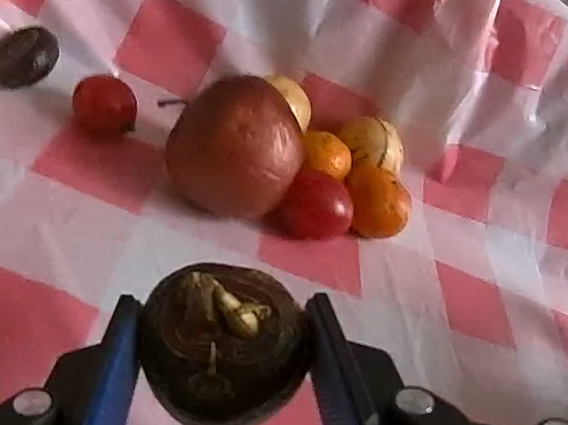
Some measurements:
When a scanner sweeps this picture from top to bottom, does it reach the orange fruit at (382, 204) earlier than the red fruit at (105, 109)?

No

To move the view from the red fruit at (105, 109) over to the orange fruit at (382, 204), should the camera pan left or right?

Right

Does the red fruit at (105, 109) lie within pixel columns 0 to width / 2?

Yes

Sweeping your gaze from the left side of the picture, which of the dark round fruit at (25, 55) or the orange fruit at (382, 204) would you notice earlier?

The dark round fruit

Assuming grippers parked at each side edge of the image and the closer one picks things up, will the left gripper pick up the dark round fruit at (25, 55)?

Yes

